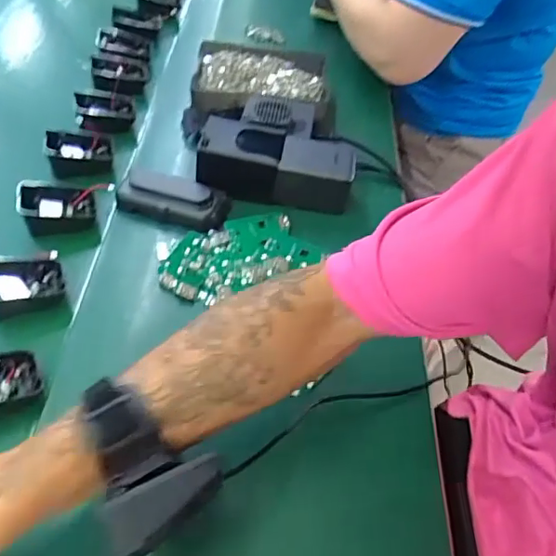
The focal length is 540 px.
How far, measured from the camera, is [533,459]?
0.453m

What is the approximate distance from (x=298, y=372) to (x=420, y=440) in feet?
0.488

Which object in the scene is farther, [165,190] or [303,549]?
[165,190]

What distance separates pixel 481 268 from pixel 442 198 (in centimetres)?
5.3

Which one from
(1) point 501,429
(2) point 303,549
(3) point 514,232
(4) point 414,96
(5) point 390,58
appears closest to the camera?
(3) point 514,232

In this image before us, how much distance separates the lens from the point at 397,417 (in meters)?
0.430

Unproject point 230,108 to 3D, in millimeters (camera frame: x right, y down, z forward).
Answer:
(-56, -197, 628)

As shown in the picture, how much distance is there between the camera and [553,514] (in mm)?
414

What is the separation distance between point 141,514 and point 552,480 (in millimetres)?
326

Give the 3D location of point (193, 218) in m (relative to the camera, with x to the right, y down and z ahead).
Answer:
(-0.082, -0.058, 0.525)

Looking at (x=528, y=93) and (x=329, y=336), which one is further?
(x=528, y=93)

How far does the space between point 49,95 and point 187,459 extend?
47.69 inches

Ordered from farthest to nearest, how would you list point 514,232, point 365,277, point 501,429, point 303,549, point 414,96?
point 414,96 > point 501,429 > point 303,549 > point 365,277 > point 514,232

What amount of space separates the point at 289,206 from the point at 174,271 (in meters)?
0.150

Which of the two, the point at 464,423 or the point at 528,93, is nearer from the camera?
the point at 464,423

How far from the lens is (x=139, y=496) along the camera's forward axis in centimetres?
29.3

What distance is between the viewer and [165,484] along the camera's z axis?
299 millimetres

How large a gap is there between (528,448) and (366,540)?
17.1 cm

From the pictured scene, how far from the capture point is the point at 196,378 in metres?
0.312

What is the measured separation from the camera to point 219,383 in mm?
317

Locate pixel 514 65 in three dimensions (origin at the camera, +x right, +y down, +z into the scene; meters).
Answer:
(0.338, -0.304, 0.773)

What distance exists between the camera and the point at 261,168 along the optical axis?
0.533 metres

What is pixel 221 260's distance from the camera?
49.4 centimetres
